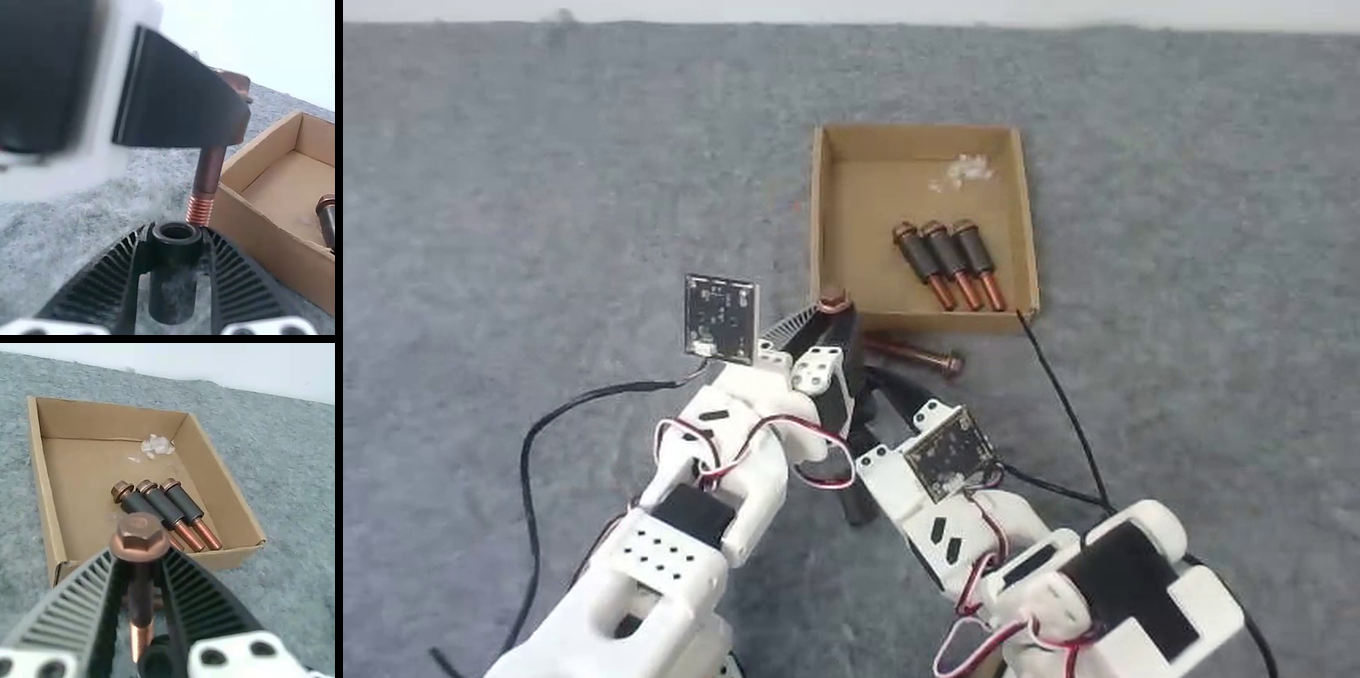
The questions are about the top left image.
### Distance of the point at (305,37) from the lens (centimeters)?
36.3 centimeters.

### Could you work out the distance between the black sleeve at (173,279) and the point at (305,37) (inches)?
14.0 inches.

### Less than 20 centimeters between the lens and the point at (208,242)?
Yes.

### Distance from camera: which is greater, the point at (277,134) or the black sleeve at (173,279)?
The point at (277,134).

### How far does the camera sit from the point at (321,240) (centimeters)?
20.1 centimeters.

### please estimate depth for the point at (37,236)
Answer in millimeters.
198 millimeters.

